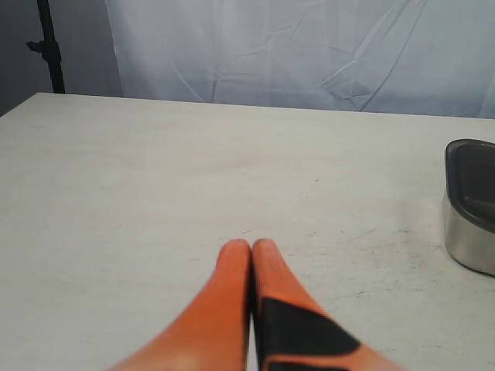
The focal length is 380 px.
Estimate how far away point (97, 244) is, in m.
0.383
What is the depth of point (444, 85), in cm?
72.9
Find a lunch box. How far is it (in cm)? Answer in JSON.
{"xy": [468, 243], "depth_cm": 35.3}
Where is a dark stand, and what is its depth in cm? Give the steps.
Position in the image: (49, 46)
Edge pixels: (32, 50), (58, 45)
Size in pixels = sqrt((58 - 32)^2 + (50 - 45)^2) = 26 px
Physical size ≈ 4.9 cm
Distance = focal length * physical size / size in pixels = 380 * 4.9 / 26 = 71.6 cm
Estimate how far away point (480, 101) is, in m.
0.741
